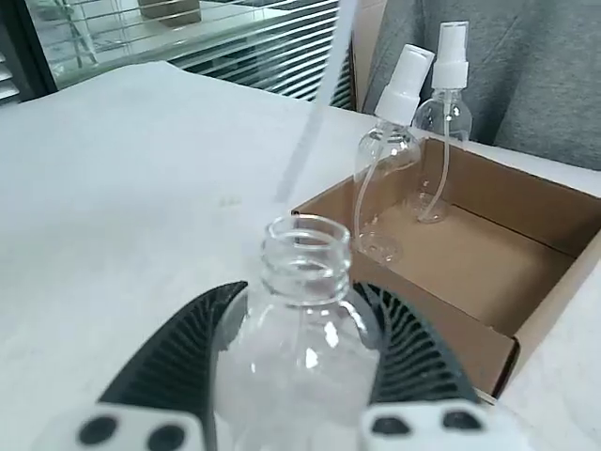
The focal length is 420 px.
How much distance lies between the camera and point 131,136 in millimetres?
531

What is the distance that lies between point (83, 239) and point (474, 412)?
14.37 inches

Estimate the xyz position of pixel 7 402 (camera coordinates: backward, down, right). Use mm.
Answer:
(-243, 102, -175)

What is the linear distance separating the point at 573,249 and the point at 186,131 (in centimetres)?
44.3

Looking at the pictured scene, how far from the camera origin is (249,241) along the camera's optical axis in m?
0.36

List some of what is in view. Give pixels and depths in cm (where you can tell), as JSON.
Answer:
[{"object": "cardboard box", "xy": [488, 249], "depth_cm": 34.5}, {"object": "clear bottle", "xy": [302, 258]}]

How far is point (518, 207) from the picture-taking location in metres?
0.35

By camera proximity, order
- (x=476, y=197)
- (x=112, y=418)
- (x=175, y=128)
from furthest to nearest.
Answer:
(x=175, y=128) > (x=476, y=197) > (x=112, y=418)

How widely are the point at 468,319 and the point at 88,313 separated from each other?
0.25 meters

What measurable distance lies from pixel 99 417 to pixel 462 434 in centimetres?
6.2

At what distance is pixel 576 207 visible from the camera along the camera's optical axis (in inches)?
12.45

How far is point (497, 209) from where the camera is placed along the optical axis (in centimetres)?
36.3

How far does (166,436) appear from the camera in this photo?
0.07m

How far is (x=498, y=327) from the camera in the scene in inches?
11.08

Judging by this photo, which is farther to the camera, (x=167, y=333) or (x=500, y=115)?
(x=500, y=115)

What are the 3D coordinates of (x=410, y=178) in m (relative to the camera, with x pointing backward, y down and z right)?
(-0.382, -0.043, 0.092)

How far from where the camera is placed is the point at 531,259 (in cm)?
33.4

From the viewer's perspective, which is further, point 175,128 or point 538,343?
point 175,128
